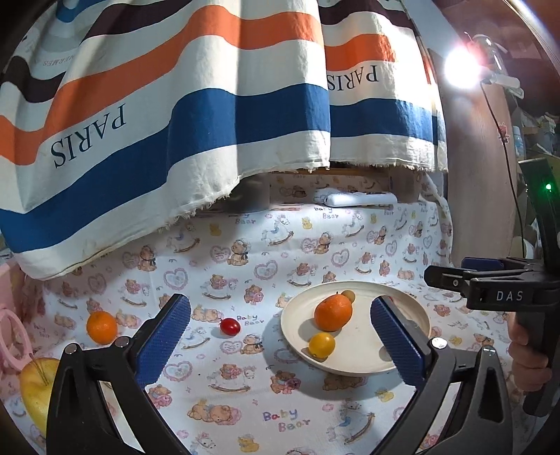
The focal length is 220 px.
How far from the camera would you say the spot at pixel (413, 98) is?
26.2 cm
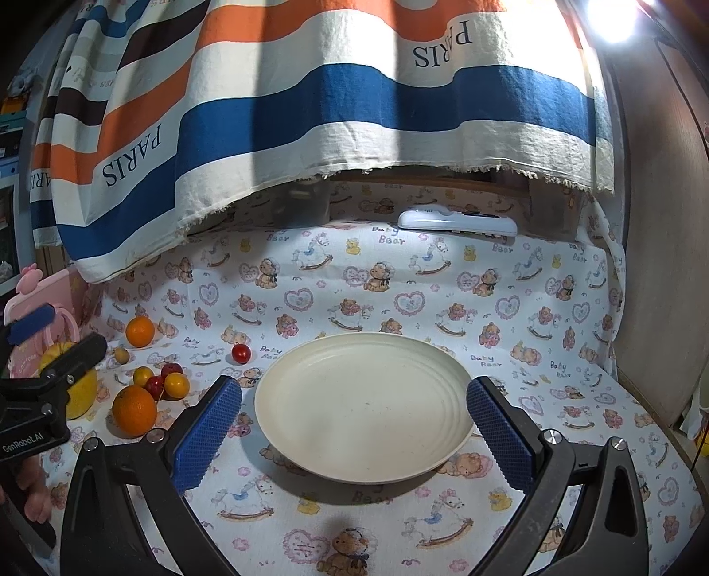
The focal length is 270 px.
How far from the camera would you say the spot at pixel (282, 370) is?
25.9 cm
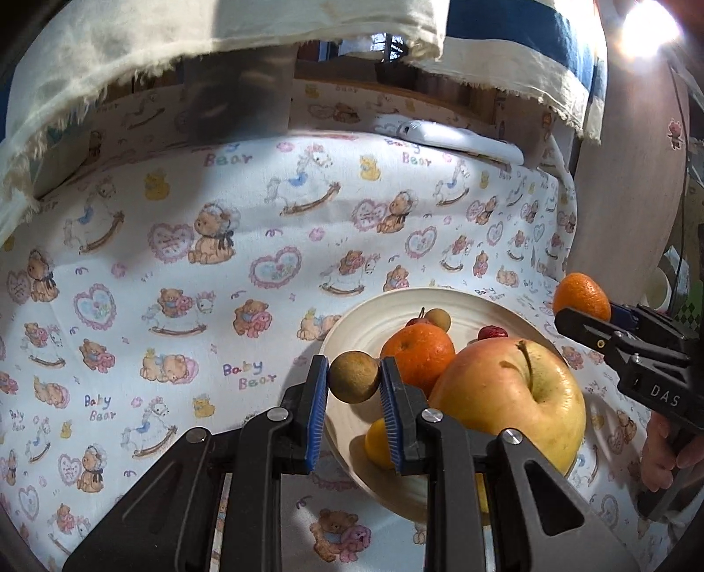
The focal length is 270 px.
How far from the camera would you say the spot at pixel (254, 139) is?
13.9 cm
